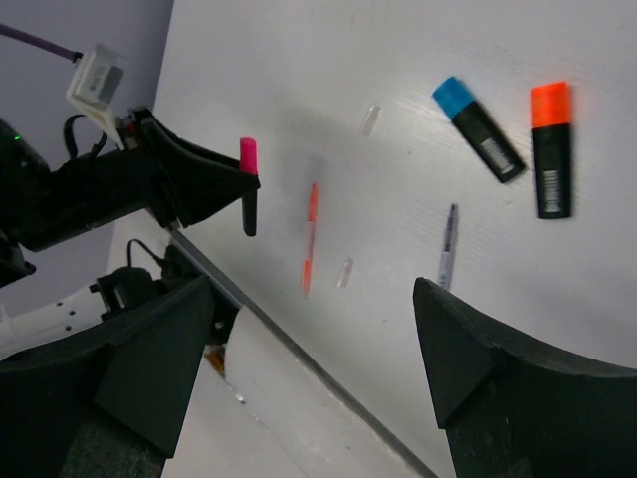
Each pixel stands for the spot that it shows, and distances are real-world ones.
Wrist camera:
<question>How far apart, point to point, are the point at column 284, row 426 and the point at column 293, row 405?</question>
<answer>~4.2cm</answer>
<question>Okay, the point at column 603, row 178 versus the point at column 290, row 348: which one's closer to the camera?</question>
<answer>the point at column 603, row 178</answer>
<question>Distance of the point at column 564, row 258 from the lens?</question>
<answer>~31.3cm</answer>
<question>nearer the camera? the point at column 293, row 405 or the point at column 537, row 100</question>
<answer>the point at column 537, row 100</answer>
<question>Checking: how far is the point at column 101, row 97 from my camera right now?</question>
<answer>~29.2cm</answer>
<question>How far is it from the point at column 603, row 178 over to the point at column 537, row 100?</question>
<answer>~7.8cm</answer>
